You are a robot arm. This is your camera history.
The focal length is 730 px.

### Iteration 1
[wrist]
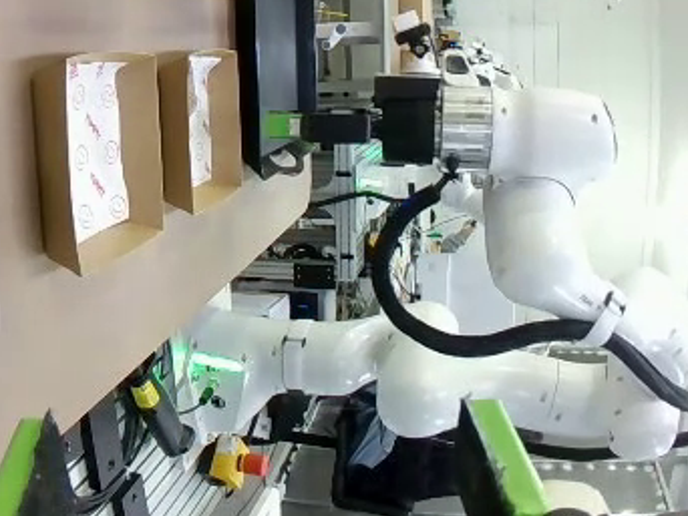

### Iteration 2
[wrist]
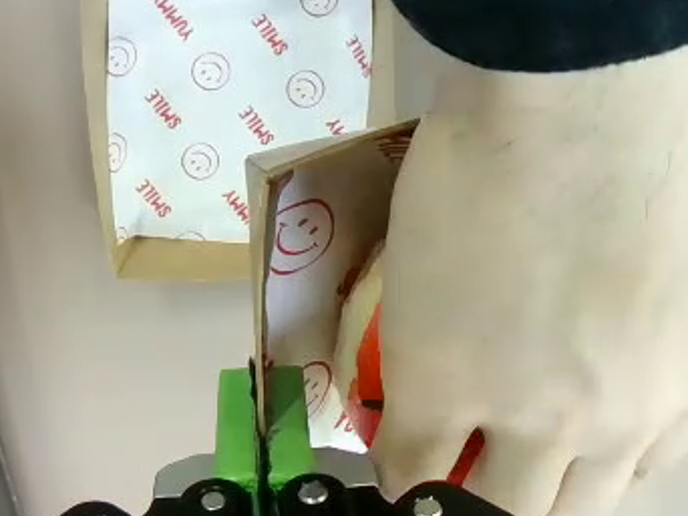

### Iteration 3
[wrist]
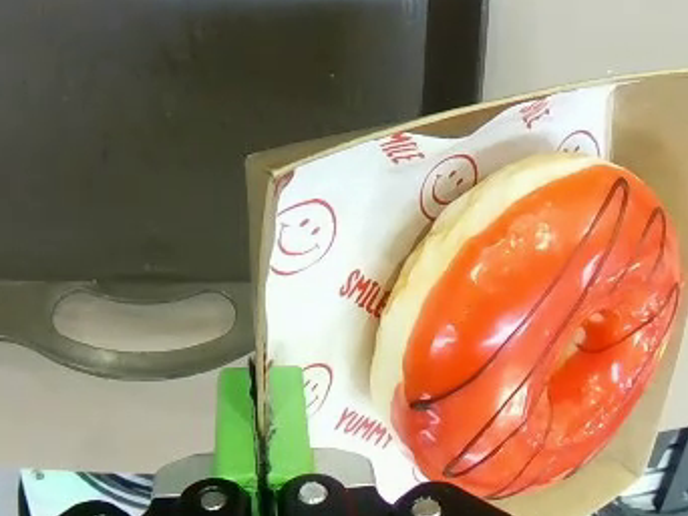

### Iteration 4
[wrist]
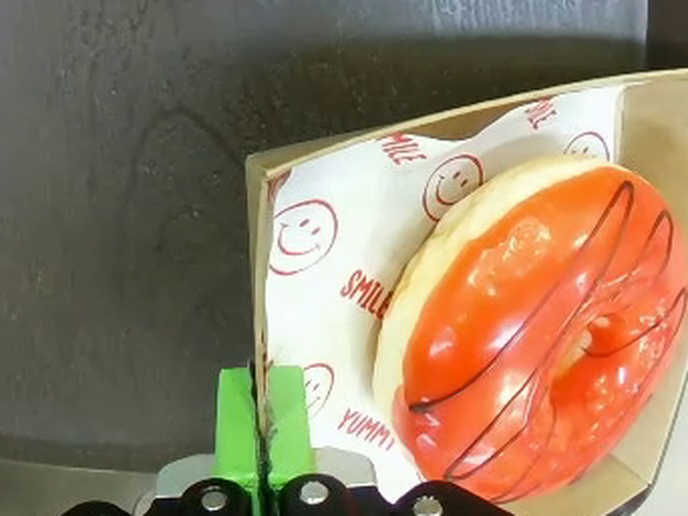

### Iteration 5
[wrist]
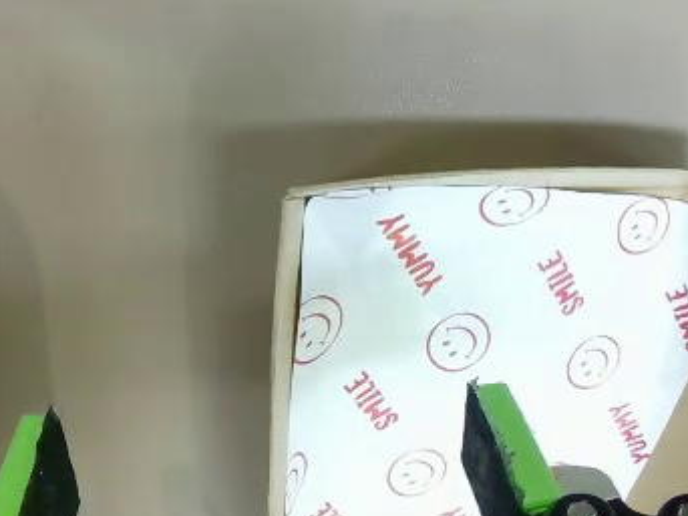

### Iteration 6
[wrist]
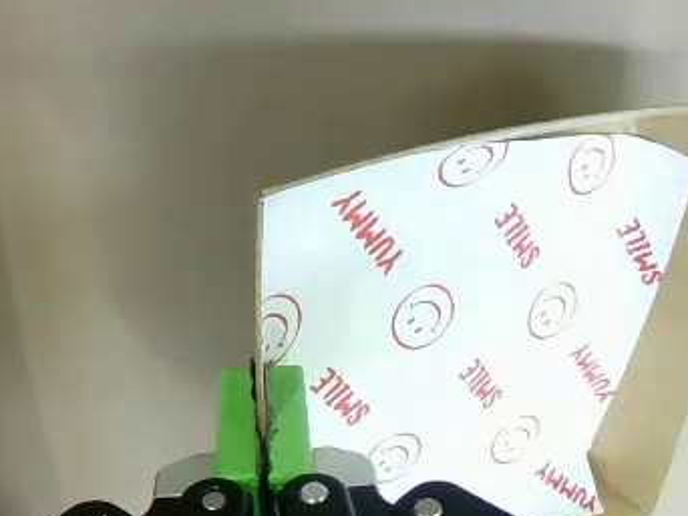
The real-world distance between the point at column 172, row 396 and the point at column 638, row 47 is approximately 0.172m.
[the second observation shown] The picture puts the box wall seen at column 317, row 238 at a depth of 0.142m.
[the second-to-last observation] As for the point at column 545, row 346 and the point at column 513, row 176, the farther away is the point at column 545, row 346.
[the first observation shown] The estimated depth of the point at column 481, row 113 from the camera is 0.661m.
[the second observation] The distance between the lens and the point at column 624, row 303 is 0.137m.
